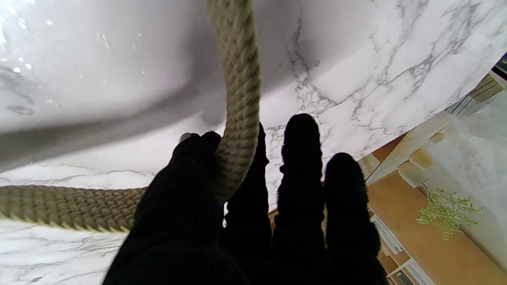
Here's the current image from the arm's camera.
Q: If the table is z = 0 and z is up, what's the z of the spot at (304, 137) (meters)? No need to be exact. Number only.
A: 0.05
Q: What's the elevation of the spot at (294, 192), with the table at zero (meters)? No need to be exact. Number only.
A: 0.07
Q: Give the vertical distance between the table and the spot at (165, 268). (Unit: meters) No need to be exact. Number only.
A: 0.09
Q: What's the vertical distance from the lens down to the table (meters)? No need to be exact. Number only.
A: 0.10
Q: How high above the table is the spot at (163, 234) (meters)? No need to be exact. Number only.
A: 0.08
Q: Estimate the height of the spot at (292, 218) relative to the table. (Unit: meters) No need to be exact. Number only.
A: 0.08
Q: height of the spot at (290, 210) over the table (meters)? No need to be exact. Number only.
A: 0.08
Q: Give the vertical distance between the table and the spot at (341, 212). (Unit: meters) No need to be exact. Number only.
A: 0.09
